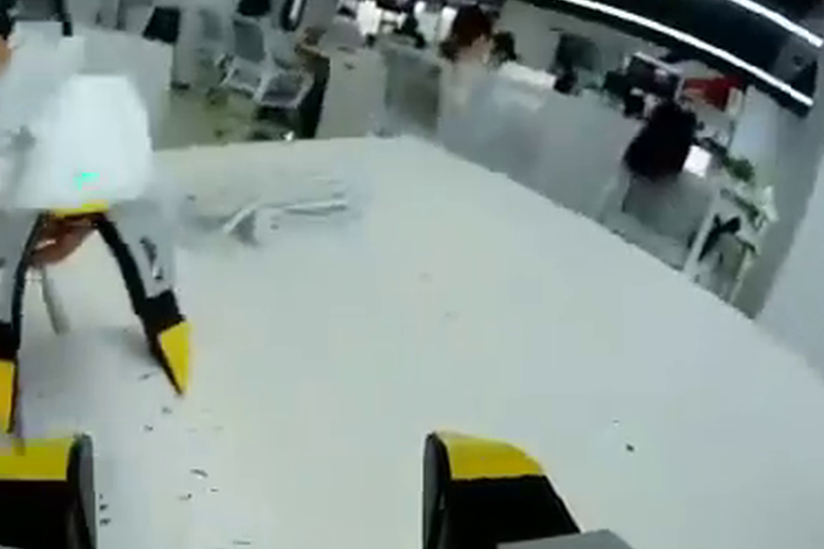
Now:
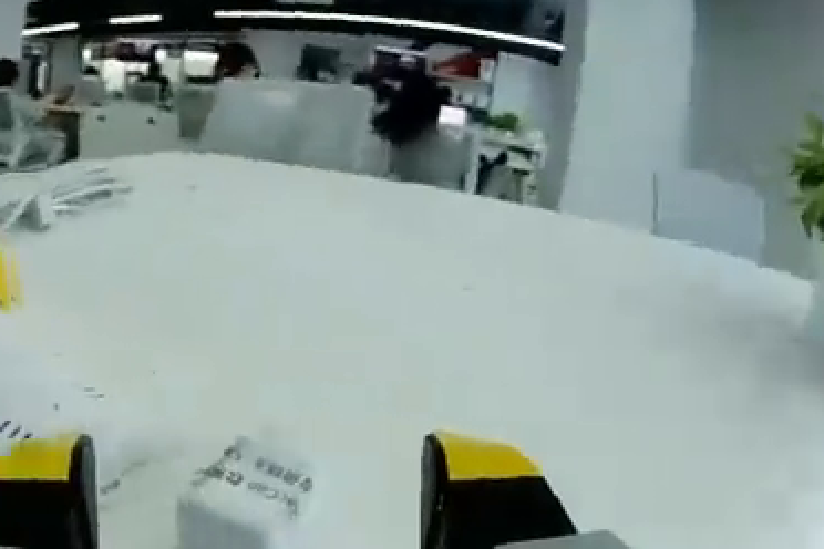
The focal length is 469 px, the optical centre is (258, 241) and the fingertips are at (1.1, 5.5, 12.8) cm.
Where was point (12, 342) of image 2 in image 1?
[166, 460]
